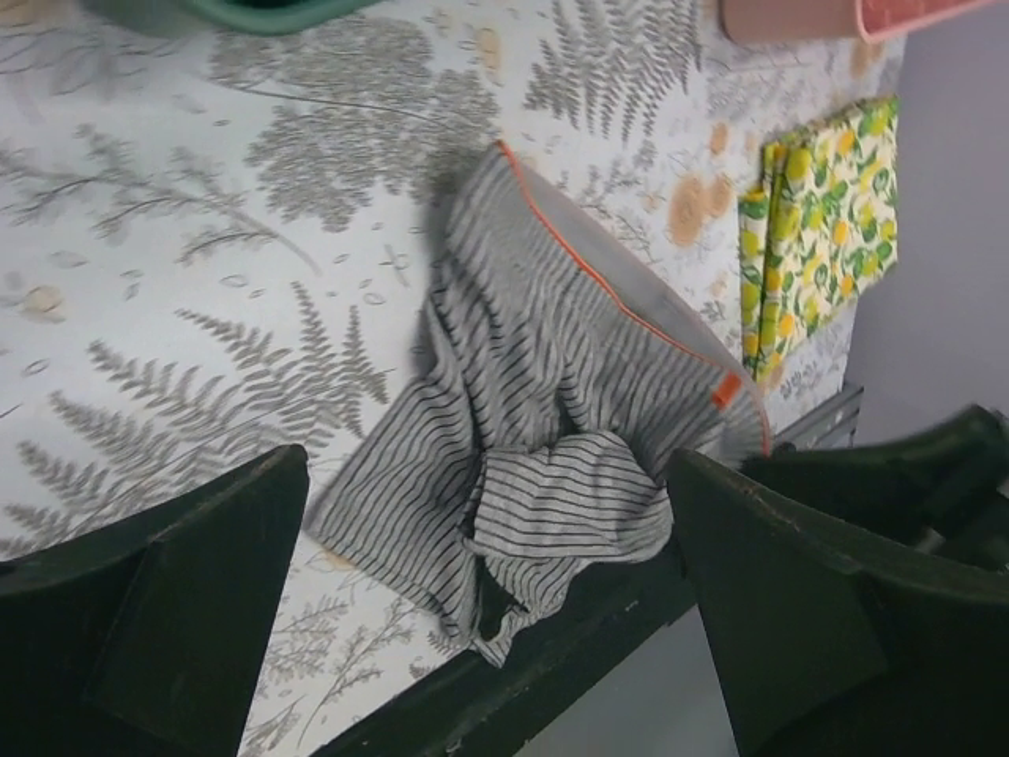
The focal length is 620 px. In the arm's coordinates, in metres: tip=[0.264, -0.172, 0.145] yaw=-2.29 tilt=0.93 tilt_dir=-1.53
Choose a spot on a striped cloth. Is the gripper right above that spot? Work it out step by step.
Striped cloth: pixel (510, 472)
Where the gripper would land: (258, 360)
Offset right in the picture ≈ 0.105 m
Offset up in the picture ≈ -0.070 m
Picture right, in the arm's axes = (cos(yaw), sin(yaw)) = (cos(-2.29), sin(-2.29)) = (-0.659, -0.752)
Picture up, in the arm's axes = (-sin(yaw), cos(yaw)) = (0.752, -0.659)
Move = offset right * picture right + offset up * picture up = 0.105 * (-0.659, -0.752) + (-0.070) * (0.752, -0.659) = (-0.122, -0.033) m
Goal = tip + move = (0.264, -0.172) + (-0.122, -0.033) = (0.142, -0.205) m
Length of the move = sqrt((-0.122)^2 + (-0.033)^2) = 0.126 m
Lined up (within 0.02 m)? 0.126 >= 0.02, so no
